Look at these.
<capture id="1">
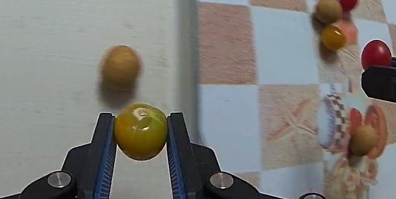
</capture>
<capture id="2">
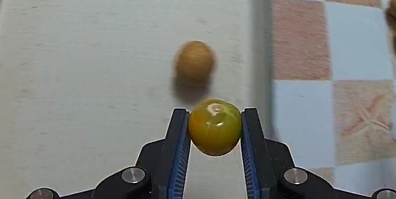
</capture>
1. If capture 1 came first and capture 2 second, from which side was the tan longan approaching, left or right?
left
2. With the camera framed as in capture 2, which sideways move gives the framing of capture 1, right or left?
right
